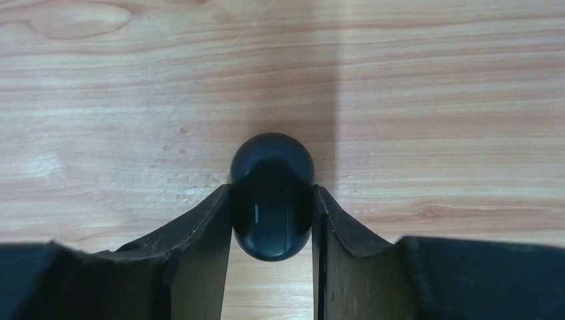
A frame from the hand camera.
the spot at (x=431, y=33) minus the spot at (x=202, y=281) depth ... 1.3 inches
3D dist the spot at (x=498, y=177) to the spot at (x=404, y=13) ... 4.0 inches
farther item, the spot at (x=498, y=177) vs the spot at (x=190, y=243) ... the spot at (x=498, y=177)
the spot at (x=404, y=13) range from camera ... 4.9 inches
depth reading for the spot at (x=76, y=213) ... 6.1 inches
camera range to the spot at (x=230, y=257) ... 6.7 inches
dist the spot at (x=431, y=33) to the spot at (x=202, y=281) ... 5.4 inches
